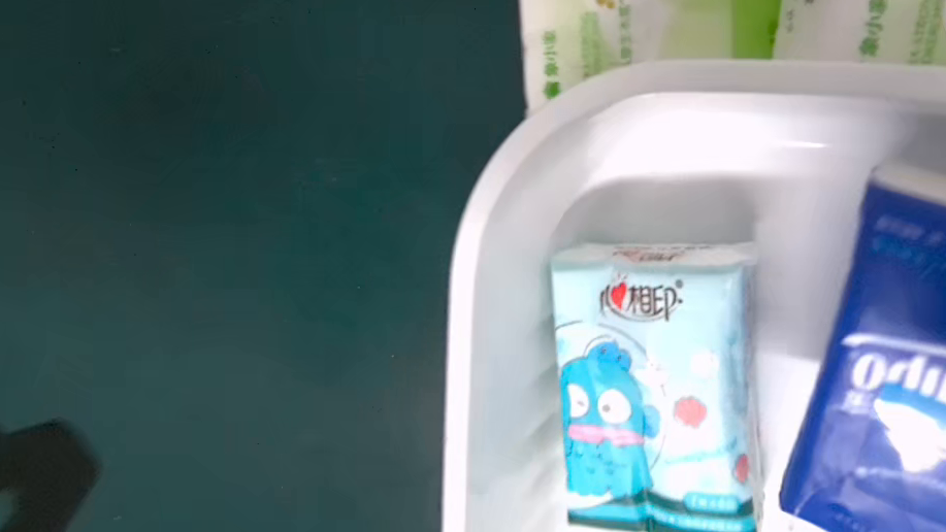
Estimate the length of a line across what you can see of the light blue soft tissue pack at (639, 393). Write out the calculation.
Physical size ≈ 4.8 cm
Opposite edges: (561, 395), (750, 391)
Apparent size = sqrt((750 - 561)^2 + (395 - 391)^2) = 189 px
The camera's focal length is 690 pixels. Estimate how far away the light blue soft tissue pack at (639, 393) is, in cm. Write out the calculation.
Depth = focal length * physical size / apparent size = 690 * 4.8 / 189 = 17.5 cm
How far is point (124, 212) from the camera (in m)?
0.270
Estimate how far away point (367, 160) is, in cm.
23.5
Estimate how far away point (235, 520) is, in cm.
27.6
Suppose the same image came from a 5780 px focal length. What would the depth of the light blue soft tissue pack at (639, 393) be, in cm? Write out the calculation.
Depth = focal length * physical size / apparent size = 5780 * 4.8 / 189 = 146.8 cm
